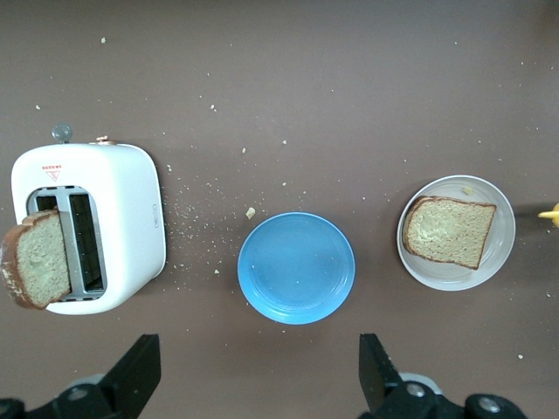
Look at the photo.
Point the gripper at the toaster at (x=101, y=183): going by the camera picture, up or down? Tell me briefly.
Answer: Up from the camera's view.
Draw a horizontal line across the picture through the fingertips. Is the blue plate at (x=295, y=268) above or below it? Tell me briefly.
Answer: The blue plate at (x=295, y=268) appears above the fingertips in the picture.
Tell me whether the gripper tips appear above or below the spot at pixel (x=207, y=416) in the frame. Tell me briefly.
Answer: In the frame, the gripper tips are above the spot at pixel (x=207, y=416).
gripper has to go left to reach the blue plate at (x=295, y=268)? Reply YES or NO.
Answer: NO.
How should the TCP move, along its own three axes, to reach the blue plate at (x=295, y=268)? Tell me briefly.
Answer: Shift 33 millimetres right, 70 millimetres down and 419 millimetres forward.
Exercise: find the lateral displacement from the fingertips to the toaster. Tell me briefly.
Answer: Maybe 211 millimetres left.
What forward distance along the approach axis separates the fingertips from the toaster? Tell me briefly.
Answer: About 254 millimetres, forward only.
